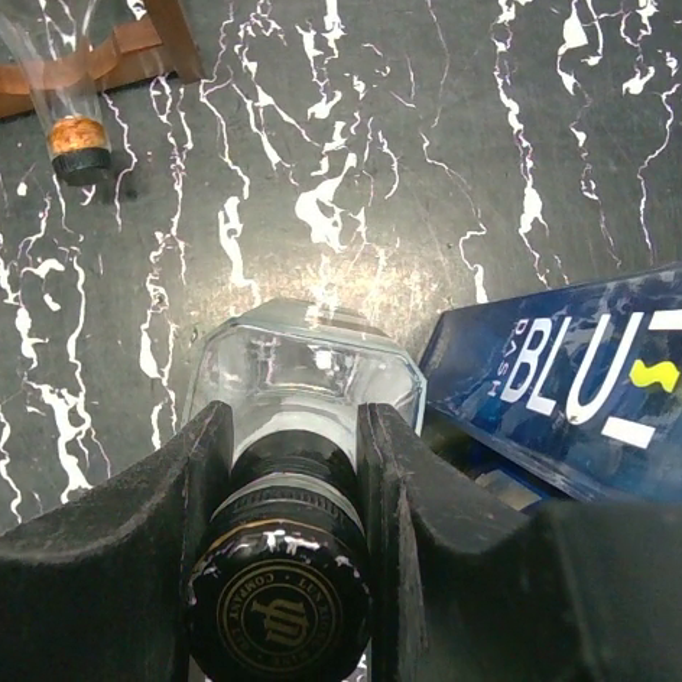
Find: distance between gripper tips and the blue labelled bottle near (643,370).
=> The blue labelled bottle near (643,370) is located 7.6 cm from the end effector's fingertips.
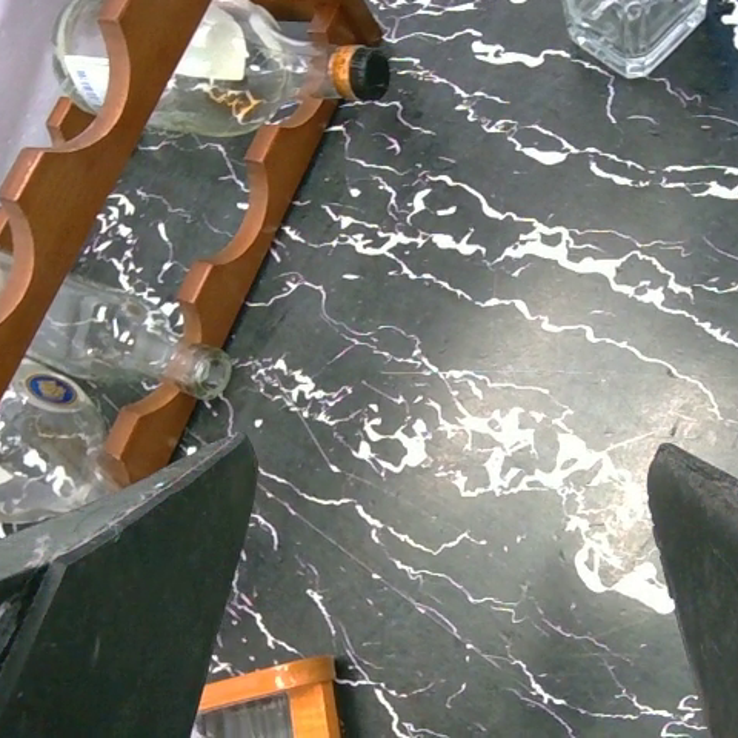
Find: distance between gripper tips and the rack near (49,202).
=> The rack near (49,202) is located 25.1 cm from the end effector's fingertips.
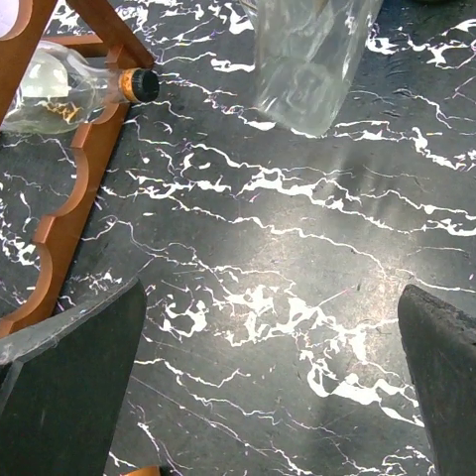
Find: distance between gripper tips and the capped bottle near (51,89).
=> The capped bottle near (51,89) is located 43.2 cm from the end effector's fingertips.
